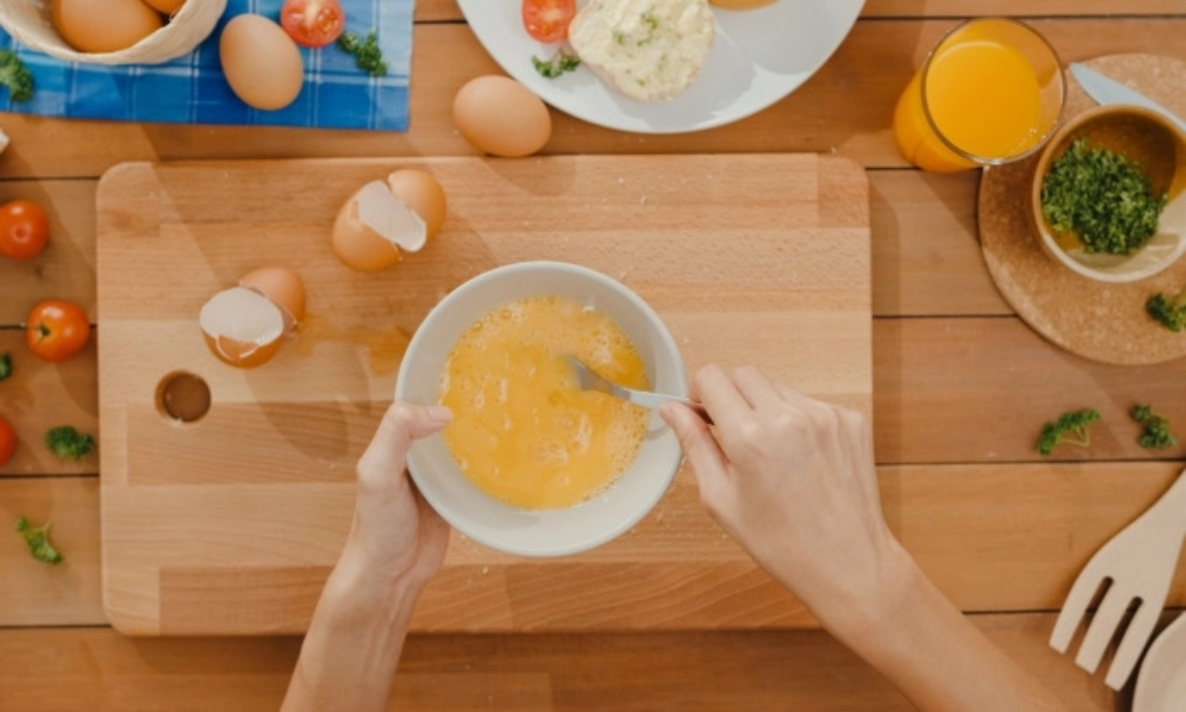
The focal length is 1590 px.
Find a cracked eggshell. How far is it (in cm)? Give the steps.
Position in the image: (388, 219)
Endpoints: (338, 255), (439, 183)
Size in the image = √((439 − 338)² + (255 − 183)²) = 124 px
True size ≈ 7.2 cm
Distance = focal length × true size ÷ size in the image = 1590 × 7.2 ÷ 124 = 92.3 cm
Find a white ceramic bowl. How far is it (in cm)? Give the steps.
Position in the image: (497, 512)
Endpoints: (527, 265), (554, 553)
Size in the image = √((554 − 527)² + (553 − 265)²) = 289 px
True size ≈ 15.7 cm
Distance = focal length × true size ÷ size in the image = 1590 × 15.7 ÷ 289 = 86.4 cm
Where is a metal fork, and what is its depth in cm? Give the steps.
Position in the image: (629, 392)
Endpoints: (565, 356), (710, 417)
Size in the image = √((710 − 565)² + (417 − 356)²) = 157 px
True size ≈ 8.7 cm
Distance = focal length × true size ÷ size in the image = 1590 × 8.7 ÷ 157 = 88.1 cm
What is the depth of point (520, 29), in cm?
95.8
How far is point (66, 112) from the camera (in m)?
0.976
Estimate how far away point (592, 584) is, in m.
0.951
